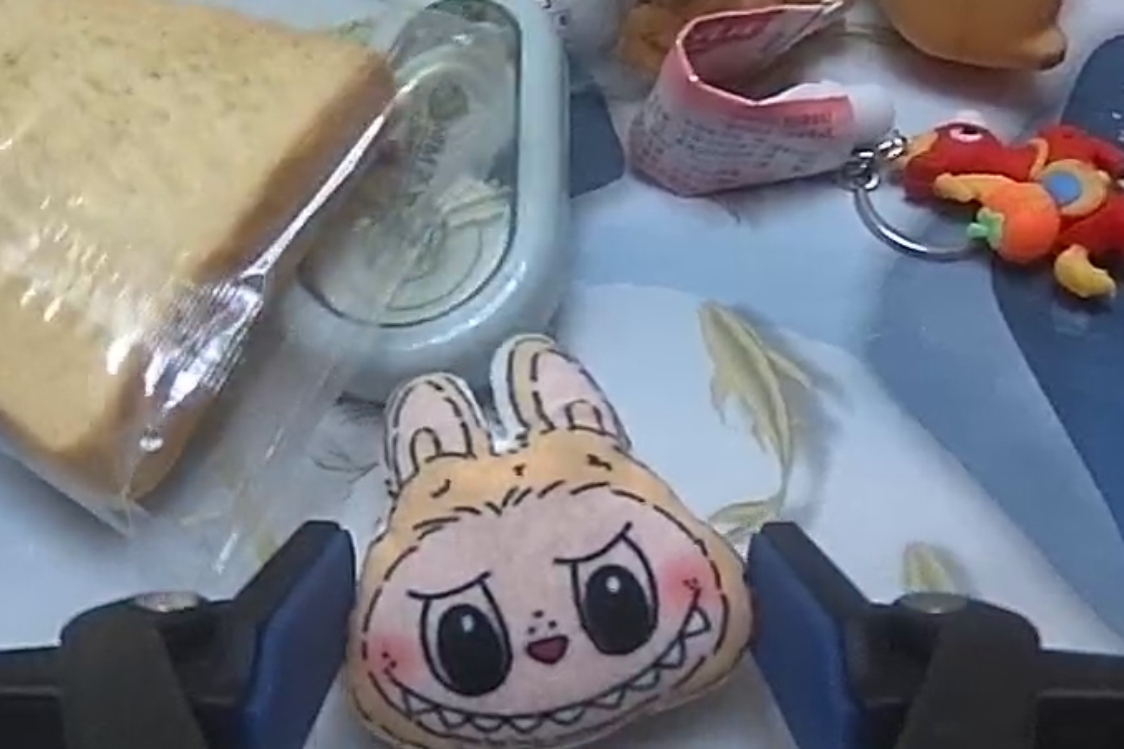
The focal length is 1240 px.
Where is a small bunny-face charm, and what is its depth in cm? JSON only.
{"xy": [549, 597], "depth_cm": 13.6}
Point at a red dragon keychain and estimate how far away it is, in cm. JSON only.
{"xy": [1046, 194], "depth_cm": 22.0}
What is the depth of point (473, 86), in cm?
22.1
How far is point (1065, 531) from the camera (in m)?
0.189
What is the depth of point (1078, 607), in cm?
18.0
